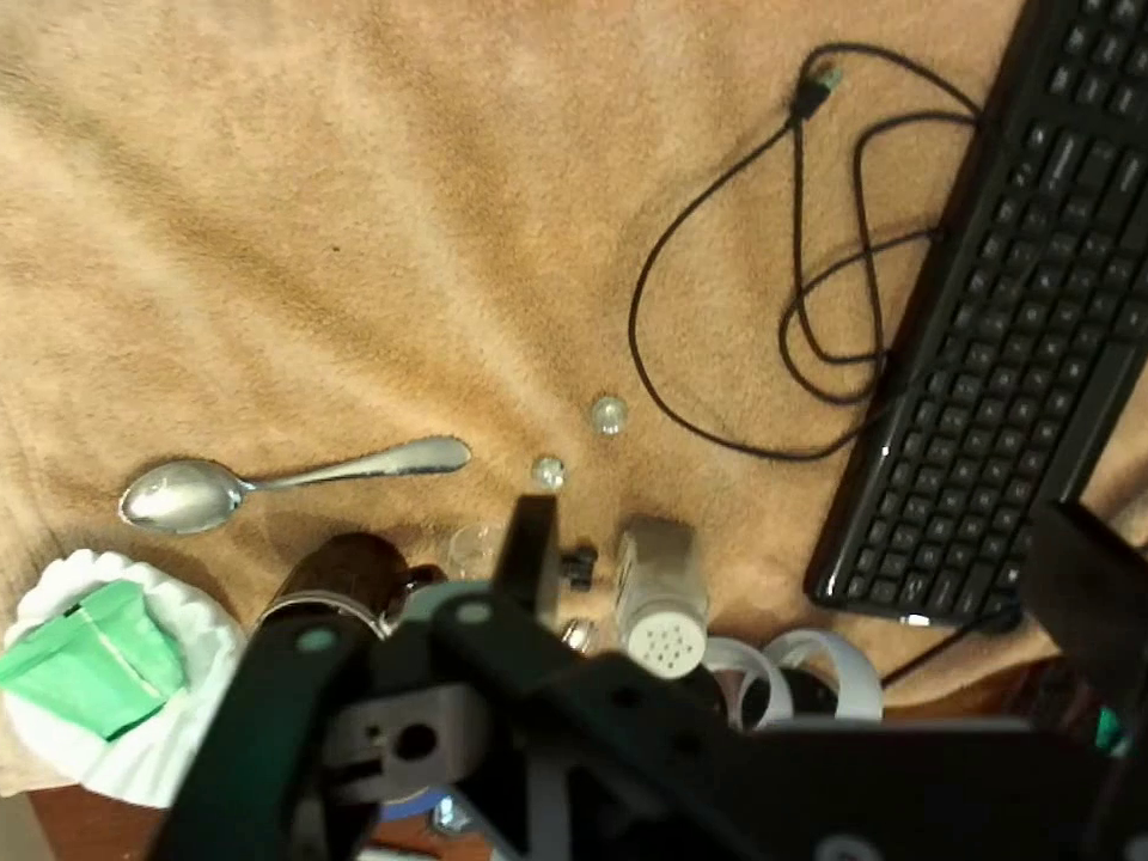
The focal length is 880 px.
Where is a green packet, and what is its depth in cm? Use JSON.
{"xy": [95, 665], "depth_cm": 51.2}
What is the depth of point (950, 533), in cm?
51.1
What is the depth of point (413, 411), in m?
0.496
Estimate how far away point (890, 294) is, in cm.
47.9
